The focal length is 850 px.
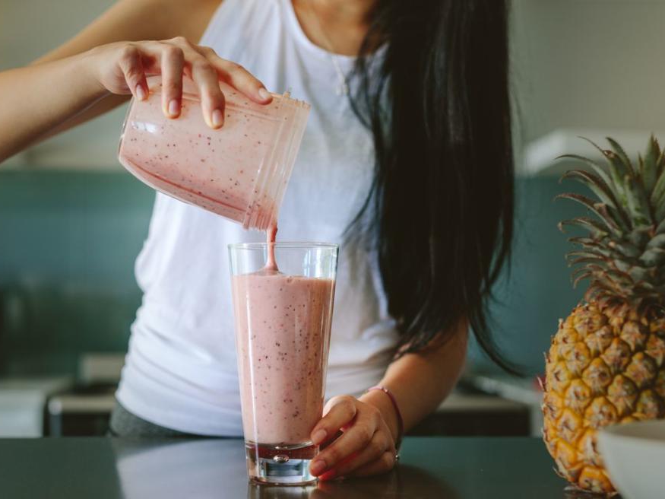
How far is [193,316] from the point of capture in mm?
1249

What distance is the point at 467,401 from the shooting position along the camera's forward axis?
2.46 m

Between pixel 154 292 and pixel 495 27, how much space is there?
2.13ft

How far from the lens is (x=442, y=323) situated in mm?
1184

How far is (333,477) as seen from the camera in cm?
83

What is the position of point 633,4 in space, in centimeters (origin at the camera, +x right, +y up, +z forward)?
(112, 92, 327)

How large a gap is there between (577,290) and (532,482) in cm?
263

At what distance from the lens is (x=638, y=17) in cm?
327

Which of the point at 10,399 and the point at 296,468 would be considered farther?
the point at 10,399

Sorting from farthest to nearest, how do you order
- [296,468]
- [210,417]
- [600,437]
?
[210,417] → [296,468] → [600,437]

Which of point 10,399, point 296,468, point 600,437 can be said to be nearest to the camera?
point 600,437

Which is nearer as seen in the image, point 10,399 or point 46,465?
point 46,465

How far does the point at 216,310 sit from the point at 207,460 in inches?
14.6

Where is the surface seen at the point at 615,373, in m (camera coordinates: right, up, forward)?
(0.25, -0.11, 0.76)

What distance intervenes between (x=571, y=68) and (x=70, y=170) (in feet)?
6.24

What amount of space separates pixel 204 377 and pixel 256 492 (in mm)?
496

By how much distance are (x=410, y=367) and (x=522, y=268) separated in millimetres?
2179

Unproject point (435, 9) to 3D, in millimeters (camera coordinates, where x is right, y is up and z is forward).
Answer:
(155, 360, 1293)

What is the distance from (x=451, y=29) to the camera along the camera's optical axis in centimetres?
125

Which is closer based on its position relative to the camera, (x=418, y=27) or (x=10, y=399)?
(x=418, y=27)

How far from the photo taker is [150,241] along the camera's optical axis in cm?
134

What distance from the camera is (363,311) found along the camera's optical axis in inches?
50.1

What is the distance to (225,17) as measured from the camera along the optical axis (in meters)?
1.30
